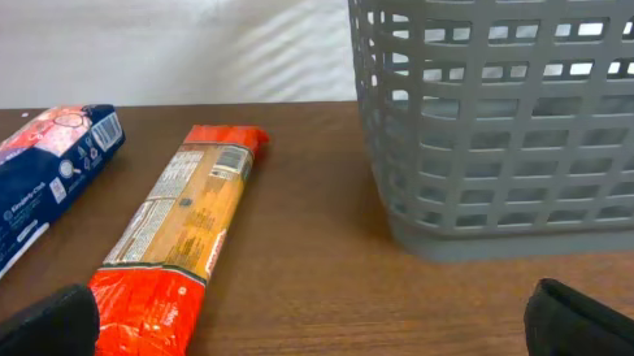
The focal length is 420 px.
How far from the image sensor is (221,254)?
13.98 inches

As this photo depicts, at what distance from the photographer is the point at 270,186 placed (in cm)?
43.7

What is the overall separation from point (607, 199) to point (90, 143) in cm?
46.9

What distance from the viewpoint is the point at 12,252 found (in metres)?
0.343

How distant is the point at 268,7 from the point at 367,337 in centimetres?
43.2

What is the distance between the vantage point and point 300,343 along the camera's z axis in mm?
282

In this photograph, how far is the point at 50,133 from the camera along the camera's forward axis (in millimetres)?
412

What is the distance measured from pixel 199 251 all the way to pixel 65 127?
22.2 centimetres

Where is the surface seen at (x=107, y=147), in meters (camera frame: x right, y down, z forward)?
(-0.235, -0.034, 0.471)

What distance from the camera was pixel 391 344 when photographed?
27.9 cm

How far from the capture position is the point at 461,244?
330mm

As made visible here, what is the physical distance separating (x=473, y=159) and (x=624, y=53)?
97 mm

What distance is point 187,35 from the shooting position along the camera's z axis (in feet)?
1.870

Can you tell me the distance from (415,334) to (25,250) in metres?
0.329

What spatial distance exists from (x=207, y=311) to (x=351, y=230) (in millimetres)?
138

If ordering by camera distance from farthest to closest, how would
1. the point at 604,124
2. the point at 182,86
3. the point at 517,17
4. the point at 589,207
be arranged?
the point at 182,86
the point at 589,207
the point at 604,124
the point at 517,17

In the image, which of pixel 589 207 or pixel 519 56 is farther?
pixel 589 207

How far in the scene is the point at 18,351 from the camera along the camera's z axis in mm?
71

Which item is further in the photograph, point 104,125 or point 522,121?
point 104,125

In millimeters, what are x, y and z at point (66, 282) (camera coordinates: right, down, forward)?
(-195, 82, 334)

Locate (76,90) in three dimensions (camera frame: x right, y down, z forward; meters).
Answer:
(-0.358, -0.130, 0.620)

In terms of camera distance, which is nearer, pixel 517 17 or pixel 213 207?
pixel 517 17

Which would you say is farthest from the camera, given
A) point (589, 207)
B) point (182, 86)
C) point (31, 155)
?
point (182, 86)
